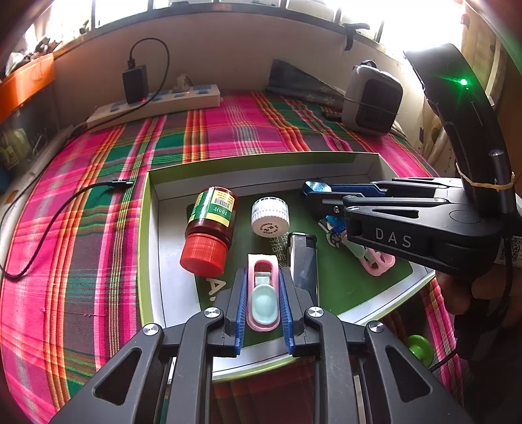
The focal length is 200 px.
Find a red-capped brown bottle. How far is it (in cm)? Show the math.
Location: (208, 224)
Edge pixels: (186, 227), (232, 236)
Span in the image = √((232 - 186)² + (236 - 227)²) = 47 px
Physical span ≈ 2.9 cm
Distance from the camera = focal length × physical span / span in the image = 200 × 2.9 / 47 = 12.3 cm
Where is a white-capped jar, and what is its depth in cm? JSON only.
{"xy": [270, 216], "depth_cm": 13.5}
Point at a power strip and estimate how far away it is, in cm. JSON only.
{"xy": [156, 104], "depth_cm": 26.2}
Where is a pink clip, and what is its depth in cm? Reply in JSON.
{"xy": [262, 293], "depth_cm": 10.5}
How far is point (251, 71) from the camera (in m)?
0.349
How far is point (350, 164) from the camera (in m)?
0.199
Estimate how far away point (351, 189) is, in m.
0.158
